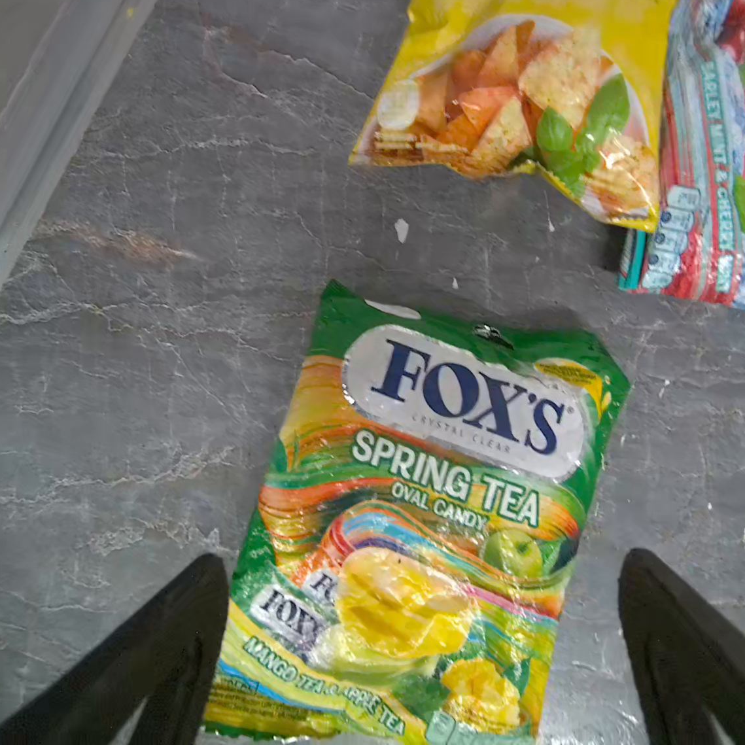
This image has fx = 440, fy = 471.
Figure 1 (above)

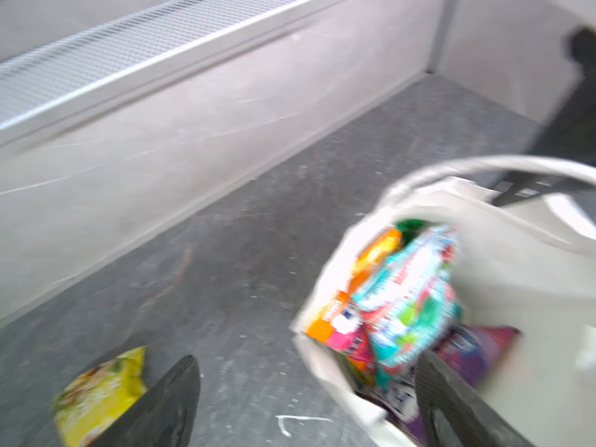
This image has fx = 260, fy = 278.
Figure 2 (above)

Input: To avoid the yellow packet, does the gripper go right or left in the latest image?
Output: right
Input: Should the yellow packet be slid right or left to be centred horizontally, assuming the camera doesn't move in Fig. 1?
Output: left
